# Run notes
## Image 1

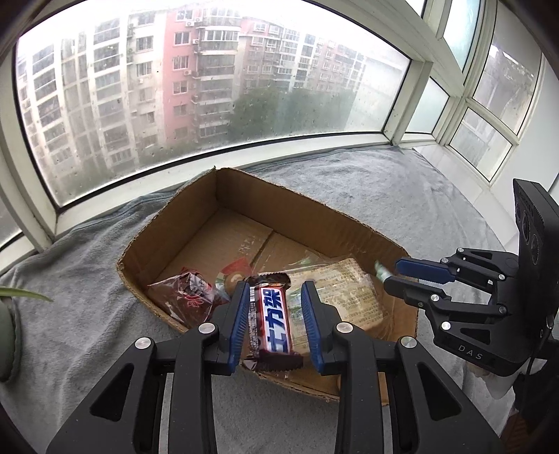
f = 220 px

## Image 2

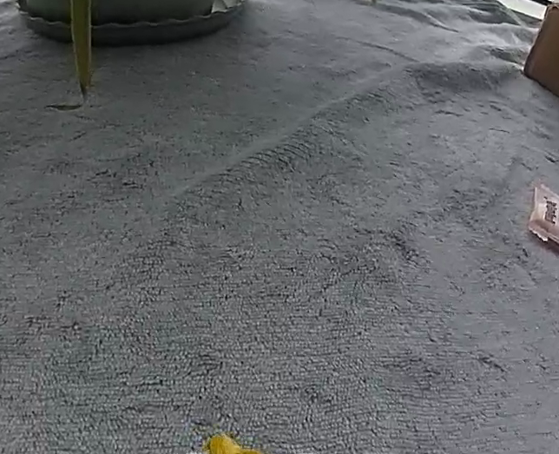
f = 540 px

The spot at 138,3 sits 11 inches from the camera.
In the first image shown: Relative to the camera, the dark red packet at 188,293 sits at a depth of 6 inches.
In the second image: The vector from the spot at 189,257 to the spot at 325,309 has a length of 2 inches.
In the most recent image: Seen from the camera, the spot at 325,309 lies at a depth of 7 inches.
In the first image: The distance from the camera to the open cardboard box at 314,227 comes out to 10 inches.
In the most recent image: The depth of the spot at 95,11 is 10 inches.
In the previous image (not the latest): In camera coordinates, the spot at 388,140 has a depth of 23 inches.
